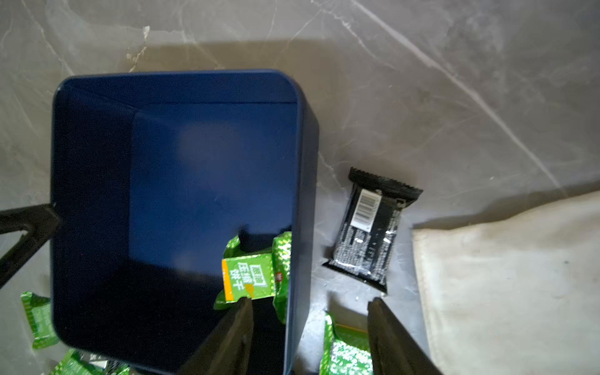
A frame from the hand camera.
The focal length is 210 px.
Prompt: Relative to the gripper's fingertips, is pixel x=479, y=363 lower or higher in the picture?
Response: Pixel x=479, y=363 is lower in the picture.

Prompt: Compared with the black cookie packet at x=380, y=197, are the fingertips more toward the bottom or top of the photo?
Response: The fingertips are closer to the bottom edge than the black cookie packet at x=380, y=197.

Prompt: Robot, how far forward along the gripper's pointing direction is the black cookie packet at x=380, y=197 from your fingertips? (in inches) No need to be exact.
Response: About 3 in along the axis.

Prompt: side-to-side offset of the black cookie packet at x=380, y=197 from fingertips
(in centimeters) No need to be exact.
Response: About 5 cm to the right.

